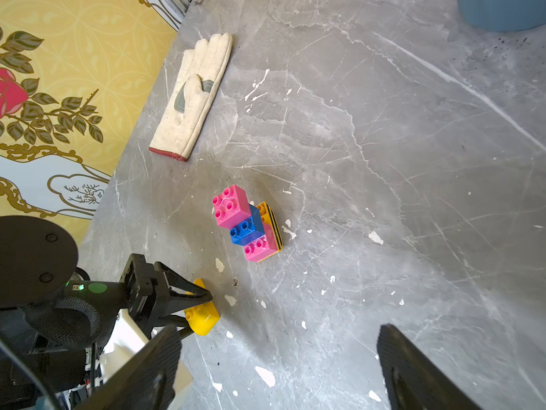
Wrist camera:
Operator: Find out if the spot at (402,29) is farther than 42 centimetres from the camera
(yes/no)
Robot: no
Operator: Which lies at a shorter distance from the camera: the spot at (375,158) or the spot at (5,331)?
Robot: the spot at (5,331)
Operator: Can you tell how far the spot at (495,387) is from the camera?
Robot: 16.5 centimetres
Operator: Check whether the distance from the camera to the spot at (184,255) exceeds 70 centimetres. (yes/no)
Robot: no
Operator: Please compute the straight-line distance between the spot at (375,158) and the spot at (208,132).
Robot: 29.1 centimetres
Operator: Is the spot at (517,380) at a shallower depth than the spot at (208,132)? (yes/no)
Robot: yes
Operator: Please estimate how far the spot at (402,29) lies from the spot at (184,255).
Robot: 41.5 centimetres
